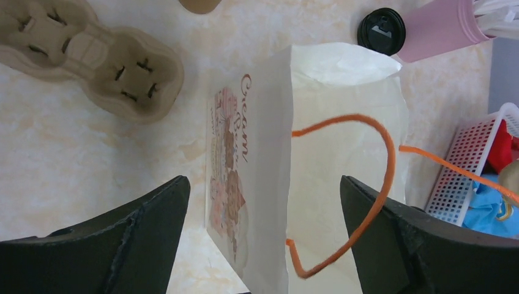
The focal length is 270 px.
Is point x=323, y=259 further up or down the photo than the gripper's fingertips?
down
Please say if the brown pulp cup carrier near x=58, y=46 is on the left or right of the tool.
left
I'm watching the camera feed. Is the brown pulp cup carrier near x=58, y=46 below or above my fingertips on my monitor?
above
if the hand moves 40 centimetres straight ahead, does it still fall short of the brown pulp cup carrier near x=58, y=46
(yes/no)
no
